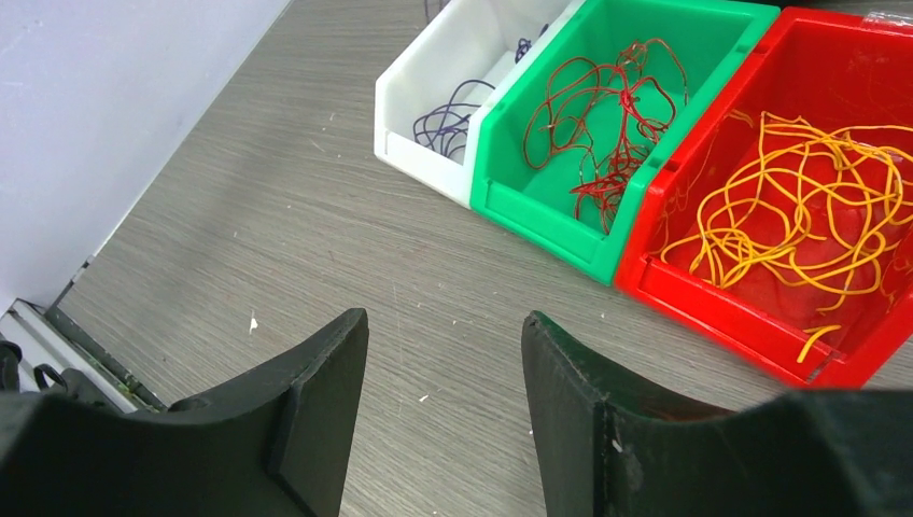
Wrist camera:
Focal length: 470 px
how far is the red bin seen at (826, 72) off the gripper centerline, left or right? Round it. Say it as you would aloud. Right twenty-two centimetres.
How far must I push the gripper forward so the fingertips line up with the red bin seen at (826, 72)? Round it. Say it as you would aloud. Seventeen centimetres.
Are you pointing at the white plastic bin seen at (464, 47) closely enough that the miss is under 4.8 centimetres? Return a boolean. False
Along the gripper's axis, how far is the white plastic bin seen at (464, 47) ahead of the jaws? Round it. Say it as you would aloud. Thirty-three centimetres.
